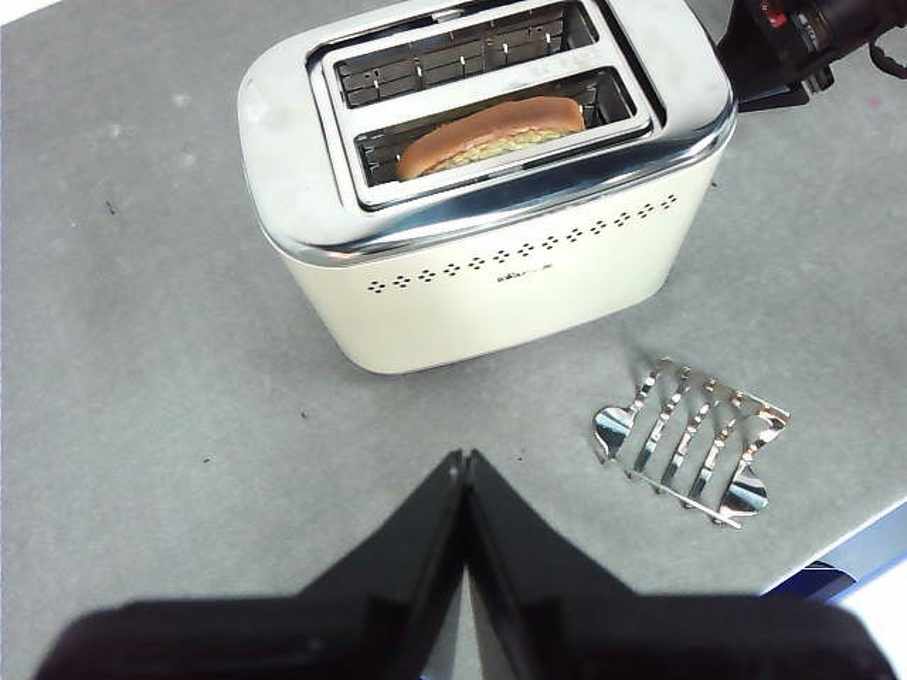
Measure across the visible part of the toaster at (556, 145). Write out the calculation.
Actual span ≈ 23.8 cm
Opposite edges: (263, 229), (733, 95)
Span in the image = √((733 − 263)² + (229 − 95)²) = 489 px
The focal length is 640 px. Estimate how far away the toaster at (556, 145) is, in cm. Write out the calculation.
Distance from the camera = focal length × actual span / span in the image = 640 × 23.8 / 489 = 31.1 cm
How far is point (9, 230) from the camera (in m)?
0.553
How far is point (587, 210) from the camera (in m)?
0.315
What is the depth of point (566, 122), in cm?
32.8
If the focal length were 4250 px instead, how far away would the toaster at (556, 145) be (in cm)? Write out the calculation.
Distance from the camera = focal length × actual span / span in the image = 4250 × 23.8 / 489 = 206.9 cm
